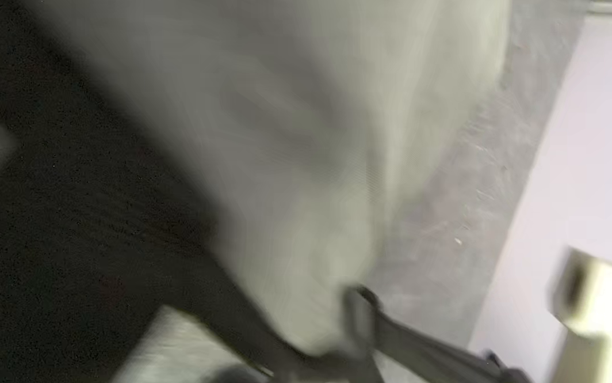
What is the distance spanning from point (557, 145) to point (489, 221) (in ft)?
0.757

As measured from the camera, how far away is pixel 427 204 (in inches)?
13.50

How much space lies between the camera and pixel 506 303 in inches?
22.52

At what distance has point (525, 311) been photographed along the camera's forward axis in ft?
1.816

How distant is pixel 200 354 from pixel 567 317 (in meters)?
0.177

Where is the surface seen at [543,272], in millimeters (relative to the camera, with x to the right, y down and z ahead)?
(373, 120, 550)

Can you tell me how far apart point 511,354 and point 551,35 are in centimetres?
44.2

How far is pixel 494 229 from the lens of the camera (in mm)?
502

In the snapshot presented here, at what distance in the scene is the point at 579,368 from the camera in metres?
0.151

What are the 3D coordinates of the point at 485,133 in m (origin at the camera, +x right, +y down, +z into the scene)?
(0.199, -0.060, 0.395)

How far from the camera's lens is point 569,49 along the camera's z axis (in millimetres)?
546

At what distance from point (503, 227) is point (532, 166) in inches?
4.47

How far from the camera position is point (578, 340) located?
0.152m

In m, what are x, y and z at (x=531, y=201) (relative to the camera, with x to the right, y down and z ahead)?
(0.374, 0.016, 0.583)

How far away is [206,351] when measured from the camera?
21.6cm

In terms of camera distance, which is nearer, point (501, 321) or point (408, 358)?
point (408, 358)

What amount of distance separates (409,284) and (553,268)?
34.1cm

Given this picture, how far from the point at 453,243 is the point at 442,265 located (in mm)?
28

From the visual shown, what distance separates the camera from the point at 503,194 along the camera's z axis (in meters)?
0.494
